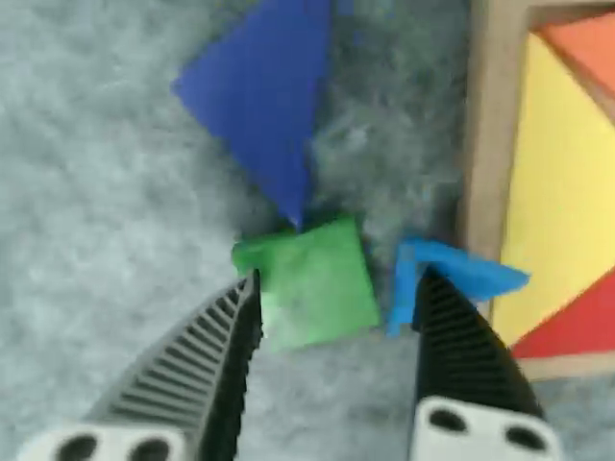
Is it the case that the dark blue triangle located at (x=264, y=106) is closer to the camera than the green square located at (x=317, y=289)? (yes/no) yes
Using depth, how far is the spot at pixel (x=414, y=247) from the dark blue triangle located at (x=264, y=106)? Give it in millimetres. 56 millimetres
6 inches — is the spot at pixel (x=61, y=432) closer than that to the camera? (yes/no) yes
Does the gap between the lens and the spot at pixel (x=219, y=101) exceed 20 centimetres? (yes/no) no
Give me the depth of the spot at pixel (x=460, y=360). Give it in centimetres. Roughly 9.1 centimetres.
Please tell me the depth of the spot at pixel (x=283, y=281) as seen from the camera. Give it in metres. Looks like 0.123 metres.
